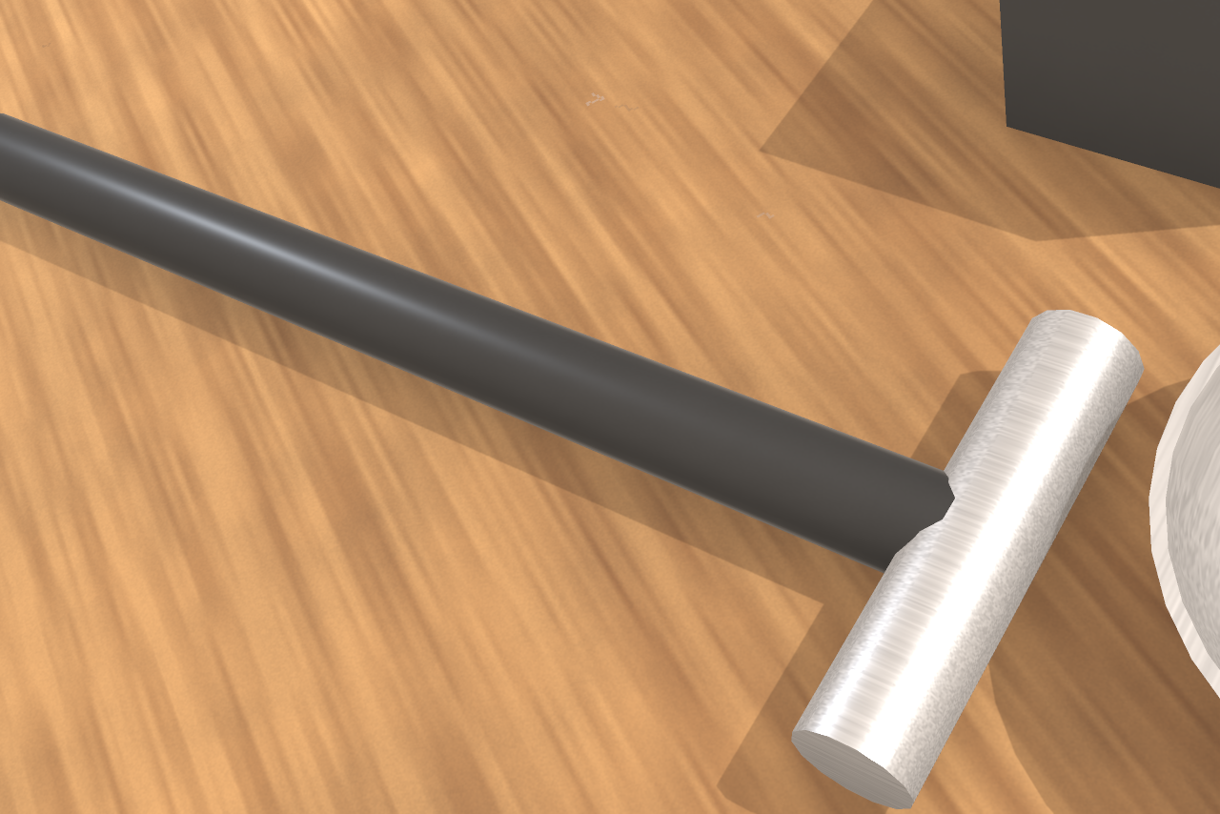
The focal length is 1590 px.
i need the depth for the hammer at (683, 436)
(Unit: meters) 0.35
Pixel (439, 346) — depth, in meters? 0.39
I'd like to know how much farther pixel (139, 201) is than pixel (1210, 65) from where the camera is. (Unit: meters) 0.08
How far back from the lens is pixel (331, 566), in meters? 0.38
